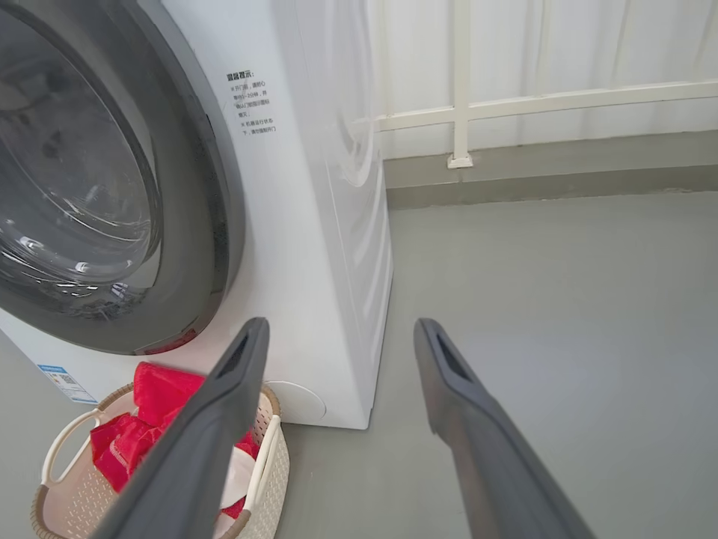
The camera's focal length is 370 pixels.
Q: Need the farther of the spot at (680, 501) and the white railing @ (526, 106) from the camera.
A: white railing @ (526, 106)
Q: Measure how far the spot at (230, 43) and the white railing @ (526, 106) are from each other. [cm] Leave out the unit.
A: 115.3
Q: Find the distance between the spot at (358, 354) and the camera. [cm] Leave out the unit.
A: 50.7
